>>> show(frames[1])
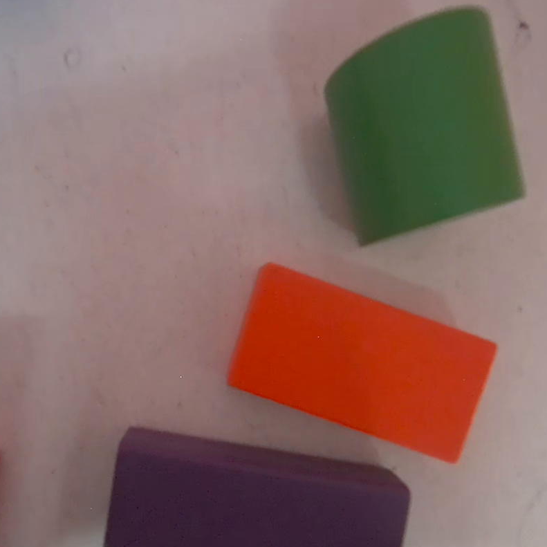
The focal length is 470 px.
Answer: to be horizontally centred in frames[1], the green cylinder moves left.
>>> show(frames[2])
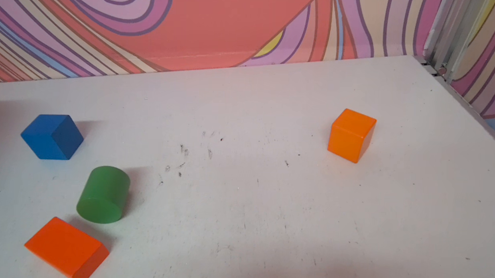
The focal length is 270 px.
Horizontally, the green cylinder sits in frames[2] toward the left.
